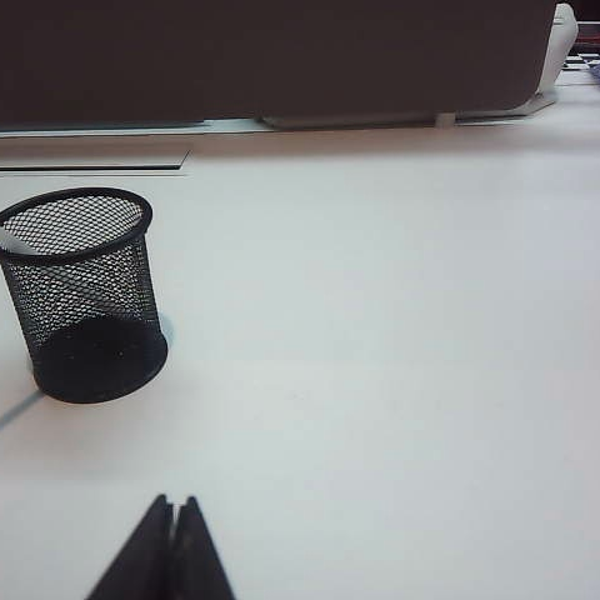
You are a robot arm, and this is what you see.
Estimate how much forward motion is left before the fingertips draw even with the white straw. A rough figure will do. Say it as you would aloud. Eight inches
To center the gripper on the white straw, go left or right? Left
